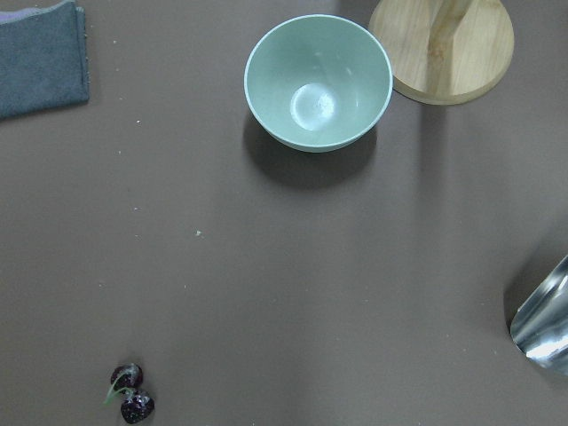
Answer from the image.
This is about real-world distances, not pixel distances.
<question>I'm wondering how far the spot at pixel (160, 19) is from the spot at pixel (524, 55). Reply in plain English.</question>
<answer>My estimate is 0.395 m.</answer>
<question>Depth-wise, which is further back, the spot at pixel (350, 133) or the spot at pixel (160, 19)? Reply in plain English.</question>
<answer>The spot at pixel (160, 19) is deeper.</answer>
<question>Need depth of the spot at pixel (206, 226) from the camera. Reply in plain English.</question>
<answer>Its depth is about 0.404 m.</answer>
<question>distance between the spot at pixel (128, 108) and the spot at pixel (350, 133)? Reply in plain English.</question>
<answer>Roughly 0.235 m in a straight line.</answer>
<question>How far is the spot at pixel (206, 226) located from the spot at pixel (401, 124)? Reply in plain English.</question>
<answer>Roughly 0.222 m in a straight line.</answer>
